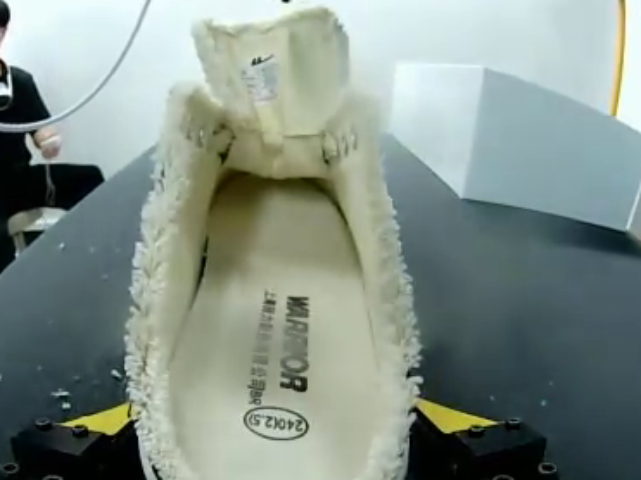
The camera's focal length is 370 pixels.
**Question:** Between pixel (171, 284) and pixel (396, 361), what's the distance, in cm? Round it.
**Answer:** Around 6 centimeters.

**Question:** Between pixel (106, 97) and pixel (531, 354), what's the distance, in cm? Round it.
**Answer:** Around 173 centimeters.

**Question:** Between pixel (577, 192) and pixel (562, 387), what's the distance, in cm? Round it.
**Answer:** Around 33 centimeters.

**Question:** Camera distance of pixel (531, 354), in cm? Round it.
**Answer:** Around 16 centimeters.

